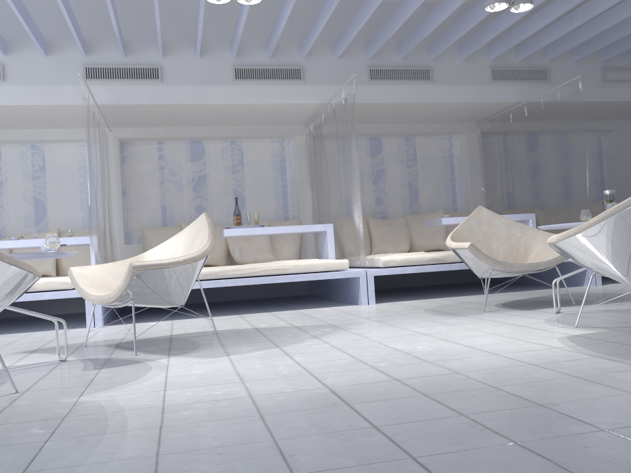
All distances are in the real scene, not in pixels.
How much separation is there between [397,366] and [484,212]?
2697mm

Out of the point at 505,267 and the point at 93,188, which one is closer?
the point at 505,267

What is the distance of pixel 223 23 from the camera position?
596 centimetres

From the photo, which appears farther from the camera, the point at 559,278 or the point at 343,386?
the point at 559,278

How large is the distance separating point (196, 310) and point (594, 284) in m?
3.72

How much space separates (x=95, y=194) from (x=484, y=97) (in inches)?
163

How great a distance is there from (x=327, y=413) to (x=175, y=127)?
563 centimetres

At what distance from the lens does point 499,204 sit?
23.4 ft

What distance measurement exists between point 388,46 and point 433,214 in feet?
6.91

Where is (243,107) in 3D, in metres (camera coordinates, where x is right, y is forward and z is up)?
(-0.73, 6.12, 1.31)

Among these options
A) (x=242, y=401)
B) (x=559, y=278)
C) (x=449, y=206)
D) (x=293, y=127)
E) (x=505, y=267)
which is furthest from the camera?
(x=449, y=206)

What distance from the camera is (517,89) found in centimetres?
665

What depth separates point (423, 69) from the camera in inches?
252

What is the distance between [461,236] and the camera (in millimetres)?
4498

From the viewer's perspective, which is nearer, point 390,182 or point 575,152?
point 575,152

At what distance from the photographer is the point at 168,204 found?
6.93 m

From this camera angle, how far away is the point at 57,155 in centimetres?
669

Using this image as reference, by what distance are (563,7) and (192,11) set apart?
3.44m

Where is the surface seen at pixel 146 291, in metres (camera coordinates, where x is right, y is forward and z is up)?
(-0.88, 3.11, -0.29)

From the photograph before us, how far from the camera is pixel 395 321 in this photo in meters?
3.78

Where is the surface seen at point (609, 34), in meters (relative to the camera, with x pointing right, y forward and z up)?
(3.05, 6.25, 2.09)

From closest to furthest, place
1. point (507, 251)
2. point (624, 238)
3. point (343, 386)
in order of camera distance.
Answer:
point (343, 386) → point (624, 238) → point (507, 251)

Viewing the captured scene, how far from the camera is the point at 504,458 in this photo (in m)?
1.24
